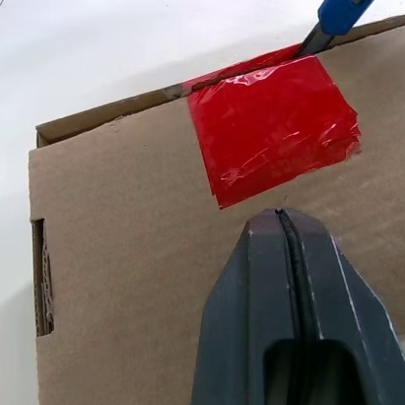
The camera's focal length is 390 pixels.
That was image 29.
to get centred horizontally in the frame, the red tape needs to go left.
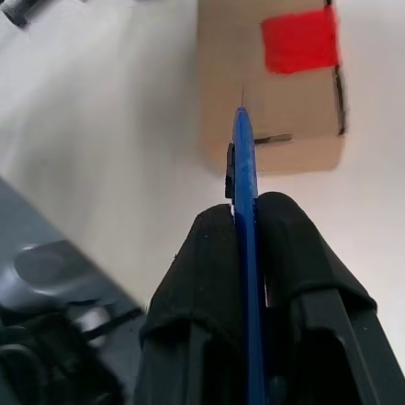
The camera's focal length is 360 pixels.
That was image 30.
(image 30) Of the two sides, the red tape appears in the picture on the right.
